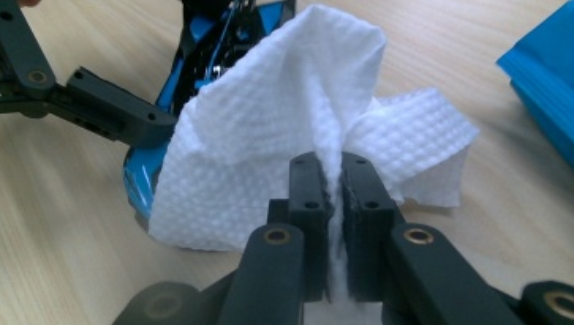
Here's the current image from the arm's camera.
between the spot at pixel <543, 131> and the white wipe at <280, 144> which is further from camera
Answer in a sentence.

Of the spot at pixel <543, 131> and the white wipe at <280, 144>, the more remote from the camera is the spot at pixel <543, 131>.

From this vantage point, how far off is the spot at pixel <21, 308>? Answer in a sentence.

The distance from the camera to the spot at pixel <21, 308> is 14.4 centimetres.

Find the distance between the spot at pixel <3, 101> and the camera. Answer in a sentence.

The range from the camera to the spot at pixel <3, 101> is 11.4 centimetres.

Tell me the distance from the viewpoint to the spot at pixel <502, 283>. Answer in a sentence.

The spot at pixel <502, 283> sits 11.7 centimetres from the camera.

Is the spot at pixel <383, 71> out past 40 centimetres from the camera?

no

